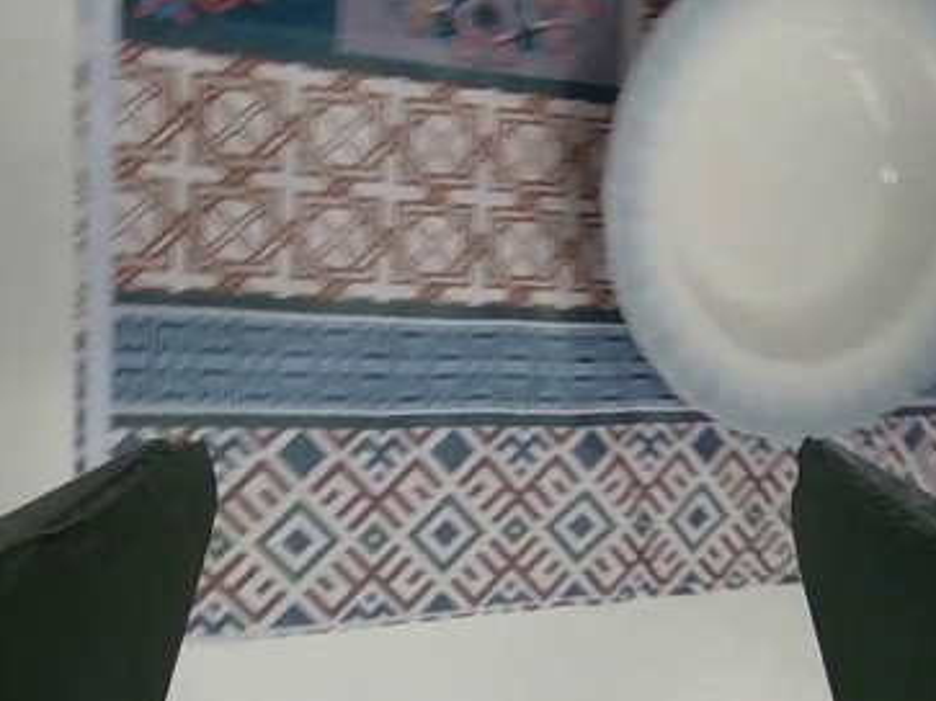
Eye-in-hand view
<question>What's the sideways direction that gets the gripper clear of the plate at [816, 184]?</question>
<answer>left</answer>
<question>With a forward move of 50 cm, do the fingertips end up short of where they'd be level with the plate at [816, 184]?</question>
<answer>no</answer>
